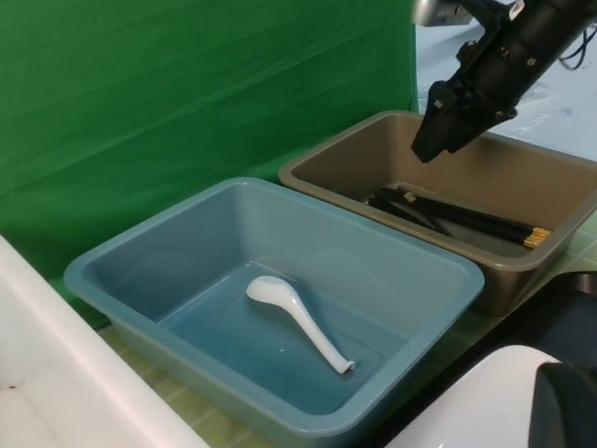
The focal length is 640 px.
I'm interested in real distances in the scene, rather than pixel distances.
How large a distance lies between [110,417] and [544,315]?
0.415m

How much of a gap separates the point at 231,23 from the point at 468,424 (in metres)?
0.424

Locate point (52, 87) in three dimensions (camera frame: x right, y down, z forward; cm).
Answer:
(-19.7, -10.9, 53.9)

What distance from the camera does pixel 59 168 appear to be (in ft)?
1.871

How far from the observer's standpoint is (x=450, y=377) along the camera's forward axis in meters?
0.531

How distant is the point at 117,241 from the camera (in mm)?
605

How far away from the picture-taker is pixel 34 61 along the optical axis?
52.2 cm

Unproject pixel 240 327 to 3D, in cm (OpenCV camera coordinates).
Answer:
(-5.6, 10.1, 62.5)

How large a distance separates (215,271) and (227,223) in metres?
0.052

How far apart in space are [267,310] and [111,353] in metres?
0.260

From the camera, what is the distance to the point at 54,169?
56.8 cm

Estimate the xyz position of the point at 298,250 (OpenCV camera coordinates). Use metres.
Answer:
(0.000, 0.028, 0.673)

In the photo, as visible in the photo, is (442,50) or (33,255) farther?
(442,50)

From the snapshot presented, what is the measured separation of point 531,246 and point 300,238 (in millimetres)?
260

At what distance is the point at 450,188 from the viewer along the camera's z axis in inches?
31.71

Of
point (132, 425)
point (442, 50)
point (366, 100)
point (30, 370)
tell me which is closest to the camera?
point (132, 425)

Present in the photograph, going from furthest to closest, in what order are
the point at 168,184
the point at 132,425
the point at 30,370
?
the point at 168,184, the point at 30,370, the point at 132,425

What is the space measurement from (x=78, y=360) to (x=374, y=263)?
0.299 m

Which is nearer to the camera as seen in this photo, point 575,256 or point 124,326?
point 124,326

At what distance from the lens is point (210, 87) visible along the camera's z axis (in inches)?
25.32

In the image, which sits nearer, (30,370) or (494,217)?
(30,370)

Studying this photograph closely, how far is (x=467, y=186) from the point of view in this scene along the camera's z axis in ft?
2.589

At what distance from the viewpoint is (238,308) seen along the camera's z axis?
65.0 centimetres
